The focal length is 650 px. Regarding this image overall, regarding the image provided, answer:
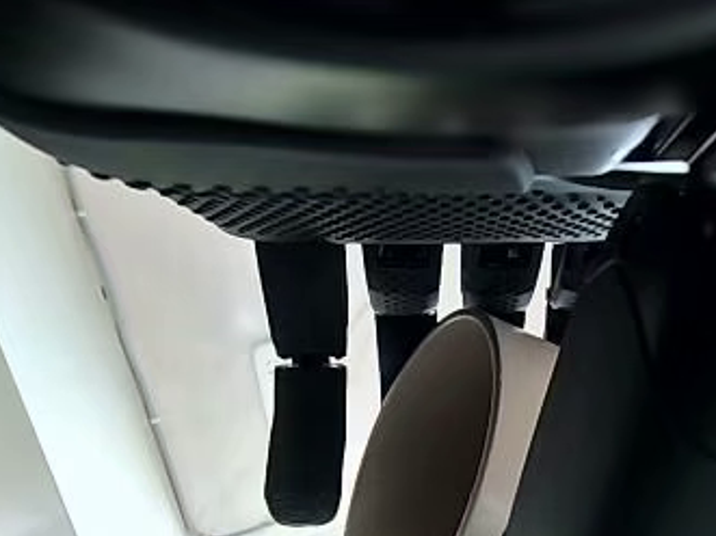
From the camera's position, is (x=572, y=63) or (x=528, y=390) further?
(x=528, y=390)

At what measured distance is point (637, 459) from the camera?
0.056m

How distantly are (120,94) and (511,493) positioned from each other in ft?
0.286

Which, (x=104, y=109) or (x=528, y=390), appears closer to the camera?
(x=104, y=109)

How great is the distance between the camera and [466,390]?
0.142 metres

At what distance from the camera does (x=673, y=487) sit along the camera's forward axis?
54 millimetres

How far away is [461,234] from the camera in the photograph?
108 millimetres

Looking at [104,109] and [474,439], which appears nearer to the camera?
[104,109]

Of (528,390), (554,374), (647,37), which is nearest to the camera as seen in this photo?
(647,37)

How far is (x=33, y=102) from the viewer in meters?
0.061

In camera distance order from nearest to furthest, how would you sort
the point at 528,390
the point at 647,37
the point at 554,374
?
the point at 647,37, the point at 554,374, the point at 528,390

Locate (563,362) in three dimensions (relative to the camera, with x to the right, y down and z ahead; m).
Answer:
(0.022, 0.010, 0.069)

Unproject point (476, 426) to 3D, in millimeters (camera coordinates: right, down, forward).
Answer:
(26, 35, 139)

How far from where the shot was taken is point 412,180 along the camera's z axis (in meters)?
0.067

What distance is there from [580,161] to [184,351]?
553 mm

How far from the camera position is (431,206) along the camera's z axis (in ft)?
0.315

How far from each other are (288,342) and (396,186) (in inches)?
3.69

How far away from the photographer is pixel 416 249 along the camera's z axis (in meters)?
0.157

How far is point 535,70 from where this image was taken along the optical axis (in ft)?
0.170

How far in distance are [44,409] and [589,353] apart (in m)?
0.309

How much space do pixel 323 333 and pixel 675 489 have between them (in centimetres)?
10.9

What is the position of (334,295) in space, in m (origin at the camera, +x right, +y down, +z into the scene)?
(-0.005, 0.006, 0.153)

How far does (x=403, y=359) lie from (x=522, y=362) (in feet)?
0.169
